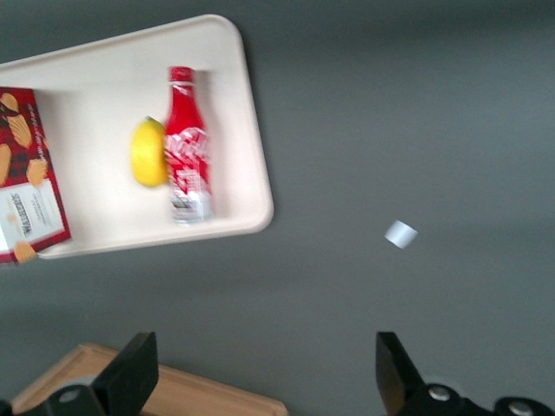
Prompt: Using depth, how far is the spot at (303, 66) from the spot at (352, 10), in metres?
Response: Roughly 0.08 m.

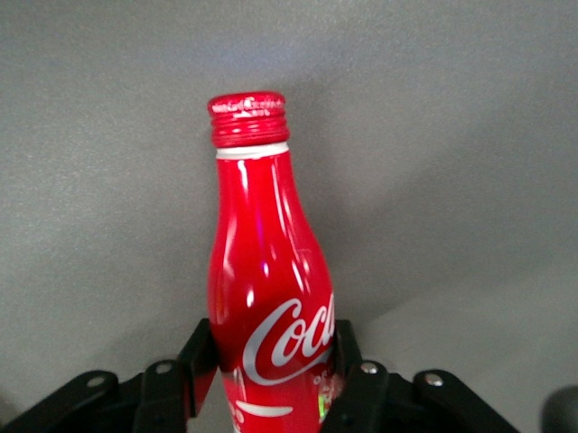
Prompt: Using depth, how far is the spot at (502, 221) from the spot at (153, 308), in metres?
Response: Roughly 0.17 m.

